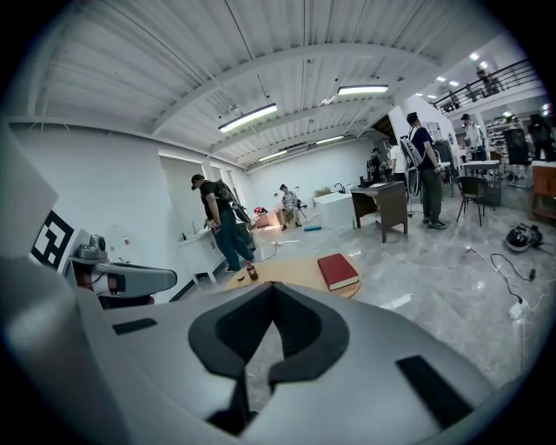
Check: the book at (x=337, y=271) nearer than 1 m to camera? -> Yep.
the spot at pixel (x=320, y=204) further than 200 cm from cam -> Yep.
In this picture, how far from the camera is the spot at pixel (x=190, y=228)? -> Roughly 2.496 m from the viewpoint.
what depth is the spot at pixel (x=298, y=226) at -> I'd estimate 3.688 m.
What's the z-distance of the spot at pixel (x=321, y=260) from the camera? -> Looks like 0.875 m.
